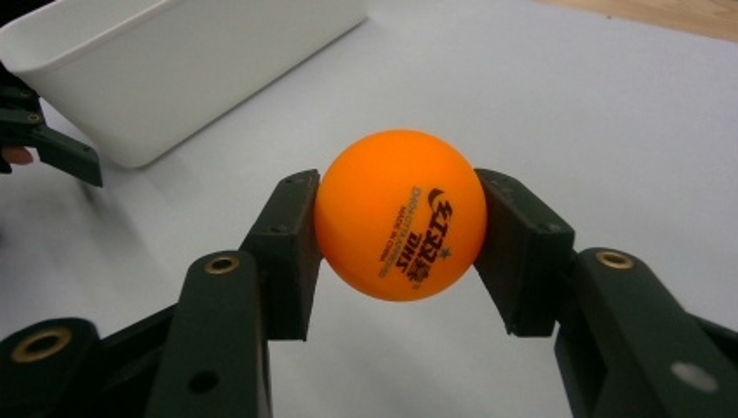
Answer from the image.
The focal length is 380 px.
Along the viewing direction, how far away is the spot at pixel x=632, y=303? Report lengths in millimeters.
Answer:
61
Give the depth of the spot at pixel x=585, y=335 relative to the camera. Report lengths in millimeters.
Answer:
70
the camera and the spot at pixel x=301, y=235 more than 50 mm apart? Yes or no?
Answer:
yes
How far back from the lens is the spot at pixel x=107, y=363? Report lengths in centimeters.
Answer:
6.2
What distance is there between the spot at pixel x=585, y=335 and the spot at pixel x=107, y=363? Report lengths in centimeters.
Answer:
8.4
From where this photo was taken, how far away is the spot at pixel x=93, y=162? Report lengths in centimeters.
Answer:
22.0
